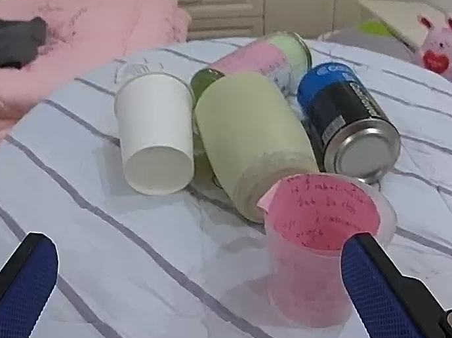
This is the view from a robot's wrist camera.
viewer distance to the blue can at 349,116: 0.289 meters
longest extent of the white paper cup at 153,132: 0.104 meters
the pink-green can at 258,57 distance to camera: 0.385 meters
gripper opening for the white paper cup at 153,132: 0.059 meters
camera depth of the pale green cup at 254,142: 0.267 meters
